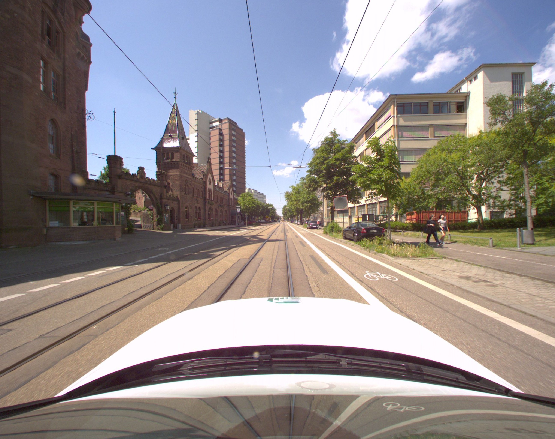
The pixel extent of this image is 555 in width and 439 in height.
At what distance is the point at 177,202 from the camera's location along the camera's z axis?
29.9m

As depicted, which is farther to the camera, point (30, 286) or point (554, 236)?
point (554, 236)

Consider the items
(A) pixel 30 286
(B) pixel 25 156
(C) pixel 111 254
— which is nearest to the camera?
(A) pixel 30 286

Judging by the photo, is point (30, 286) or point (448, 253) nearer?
point (30, 286)

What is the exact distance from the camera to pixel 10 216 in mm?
11215

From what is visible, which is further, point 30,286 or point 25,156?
point 25,156

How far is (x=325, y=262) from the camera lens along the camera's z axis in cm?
730

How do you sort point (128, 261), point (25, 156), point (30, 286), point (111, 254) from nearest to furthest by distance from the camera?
point (30, 286), point (128, 261), point (111, 254), point (25, 156)

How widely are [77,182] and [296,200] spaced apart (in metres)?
38.0

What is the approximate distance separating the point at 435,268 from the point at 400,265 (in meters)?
0.99

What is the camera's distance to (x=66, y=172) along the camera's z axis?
15.6 metres

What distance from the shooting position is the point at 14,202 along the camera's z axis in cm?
1140

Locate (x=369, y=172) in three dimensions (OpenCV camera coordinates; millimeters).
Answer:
(4533, -2349, 10723)

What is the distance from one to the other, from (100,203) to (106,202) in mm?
420

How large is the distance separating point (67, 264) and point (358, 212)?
51182 mm

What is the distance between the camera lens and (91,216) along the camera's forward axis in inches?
654

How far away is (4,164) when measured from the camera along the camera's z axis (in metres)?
11.2

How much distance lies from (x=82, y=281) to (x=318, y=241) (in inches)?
463

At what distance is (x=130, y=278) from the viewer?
18.2 ft

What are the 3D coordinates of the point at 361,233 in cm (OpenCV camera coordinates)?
(475, 86, 1235)

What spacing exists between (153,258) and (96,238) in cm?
895

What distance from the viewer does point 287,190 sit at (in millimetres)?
60681

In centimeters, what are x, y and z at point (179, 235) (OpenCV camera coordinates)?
(-1047, 172, 2128)
